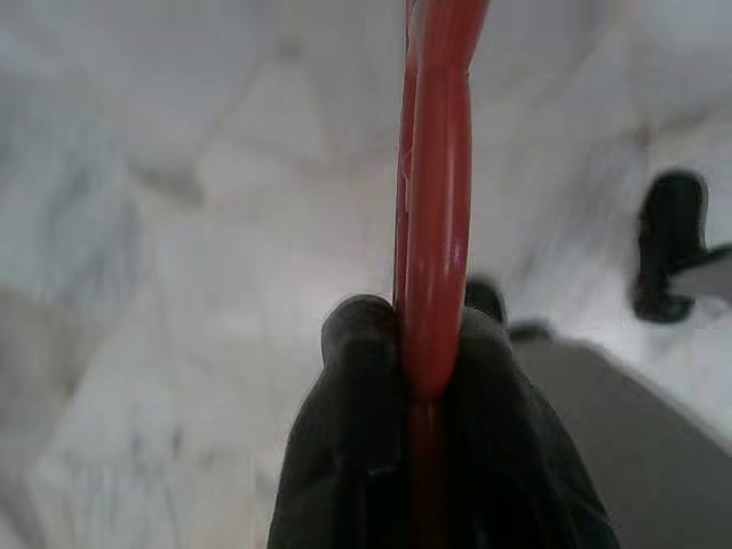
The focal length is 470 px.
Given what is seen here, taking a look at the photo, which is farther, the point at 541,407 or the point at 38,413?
the point at 38,413

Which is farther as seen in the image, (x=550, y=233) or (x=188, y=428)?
(x=188, y=428)

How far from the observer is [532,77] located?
577 millimetres

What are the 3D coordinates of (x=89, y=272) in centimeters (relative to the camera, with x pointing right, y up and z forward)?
(-42.9, 0.6, 71.2)

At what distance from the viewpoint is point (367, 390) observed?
0.063m

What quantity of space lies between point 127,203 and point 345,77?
363 millimetres

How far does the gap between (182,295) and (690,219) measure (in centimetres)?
69.8

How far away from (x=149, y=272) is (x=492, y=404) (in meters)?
0.724

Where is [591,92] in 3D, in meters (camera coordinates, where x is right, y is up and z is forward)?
(0.274, 0.228, 0.575)

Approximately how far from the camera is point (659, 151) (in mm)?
583

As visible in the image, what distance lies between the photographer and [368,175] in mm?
624

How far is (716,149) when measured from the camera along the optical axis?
57.7cm

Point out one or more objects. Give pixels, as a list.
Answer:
- red hanger (437,195)

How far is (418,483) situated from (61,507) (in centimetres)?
101.2

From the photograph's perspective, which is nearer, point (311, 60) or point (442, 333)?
point (442, 333)

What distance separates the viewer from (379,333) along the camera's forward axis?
73 millimetres

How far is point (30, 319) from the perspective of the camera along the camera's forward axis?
2.476ft

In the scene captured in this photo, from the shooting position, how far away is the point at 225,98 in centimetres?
62.5
